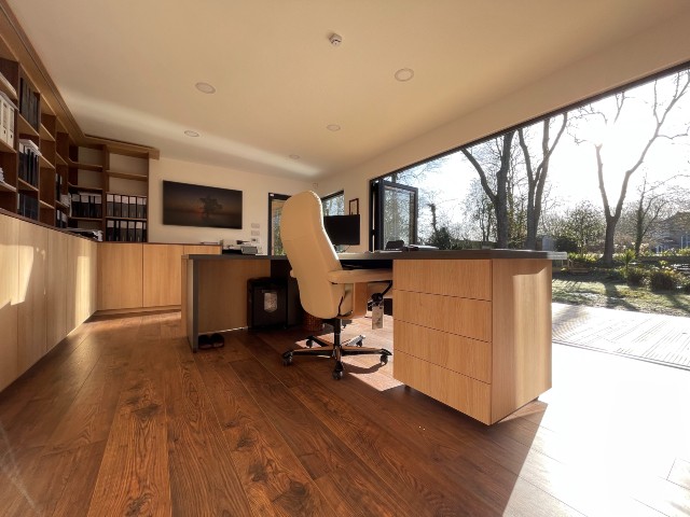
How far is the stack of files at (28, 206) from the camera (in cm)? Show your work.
Edges: (28, 194), (28, 218)
True span ~ 20.5 cm
Span in pixels = 218 - 194 = 24 px
Focal length ~ 270 px
Distance = focal length * true span / span in pixels = 270 * 20.5 / 24 = 230.6 cm
